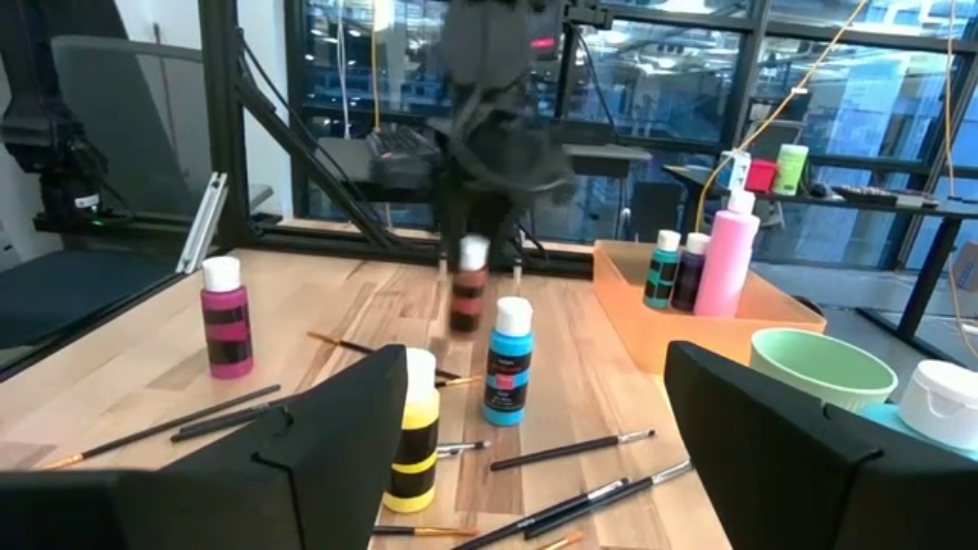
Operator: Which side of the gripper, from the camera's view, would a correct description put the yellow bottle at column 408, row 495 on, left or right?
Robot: left
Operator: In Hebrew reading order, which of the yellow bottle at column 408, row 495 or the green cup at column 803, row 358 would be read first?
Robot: the green cup
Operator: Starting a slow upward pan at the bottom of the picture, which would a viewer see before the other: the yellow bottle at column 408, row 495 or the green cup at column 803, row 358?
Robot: the yellow bottle
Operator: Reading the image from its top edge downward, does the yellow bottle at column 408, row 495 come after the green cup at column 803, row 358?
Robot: yes
